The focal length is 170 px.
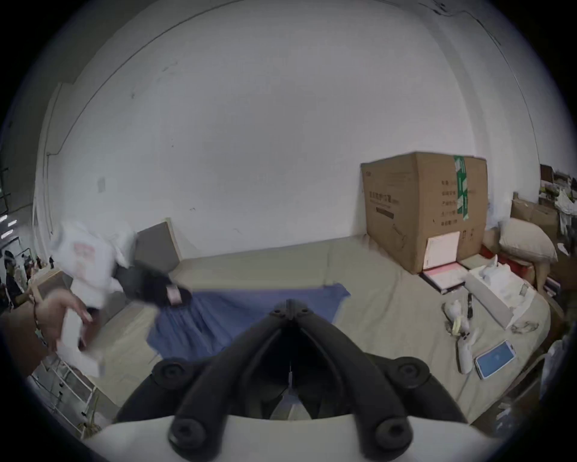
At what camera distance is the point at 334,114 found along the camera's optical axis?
3.120 feet

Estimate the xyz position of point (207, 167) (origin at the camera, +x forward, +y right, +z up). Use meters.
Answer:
(1.095, -0.583, 0.458)

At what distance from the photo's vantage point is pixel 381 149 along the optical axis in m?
0.99

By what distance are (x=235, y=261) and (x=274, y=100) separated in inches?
44.25

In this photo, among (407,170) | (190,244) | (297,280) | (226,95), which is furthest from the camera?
(190,244)

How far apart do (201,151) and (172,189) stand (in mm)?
394

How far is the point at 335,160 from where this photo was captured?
1.04 meters

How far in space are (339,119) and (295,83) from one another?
1.342ft

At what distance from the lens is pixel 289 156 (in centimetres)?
105.5

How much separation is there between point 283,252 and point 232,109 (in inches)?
42.04

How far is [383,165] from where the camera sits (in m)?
0.74

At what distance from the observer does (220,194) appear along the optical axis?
3.758ft

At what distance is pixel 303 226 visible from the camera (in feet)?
3.86

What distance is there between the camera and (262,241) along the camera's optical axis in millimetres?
1219

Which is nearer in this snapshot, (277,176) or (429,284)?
(429,284)

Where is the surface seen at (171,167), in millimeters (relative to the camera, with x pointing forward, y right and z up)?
(1098, -935, 511)

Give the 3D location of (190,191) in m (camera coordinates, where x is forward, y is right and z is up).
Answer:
(1.147, -0.746, 0.302)

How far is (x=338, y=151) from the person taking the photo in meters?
1.02

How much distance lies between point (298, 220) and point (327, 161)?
0.45 metres

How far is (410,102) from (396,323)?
1477 mm

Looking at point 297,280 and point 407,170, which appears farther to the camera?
point 297,280

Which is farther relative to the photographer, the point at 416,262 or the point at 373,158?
the point at 373,158

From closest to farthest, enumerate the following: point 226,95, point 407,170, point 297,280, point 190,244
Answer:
1. point 407,170
2. point 297,280
3. point 226,95
4. point 190,244
